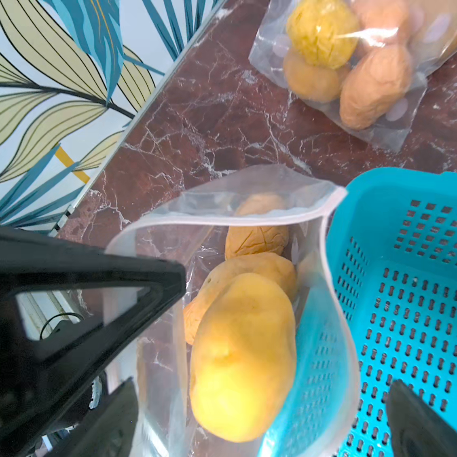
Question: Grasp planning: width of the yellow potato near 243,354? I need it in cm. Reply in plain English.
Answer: Somewhere near 6.2 cm.

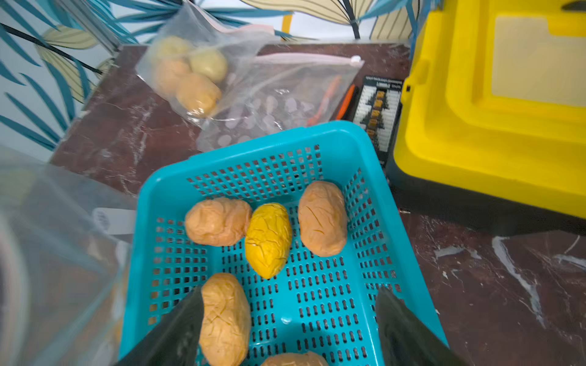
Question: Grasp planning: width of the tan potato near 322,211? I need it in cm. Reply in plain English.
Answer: Somewhere near 5.9 cm.

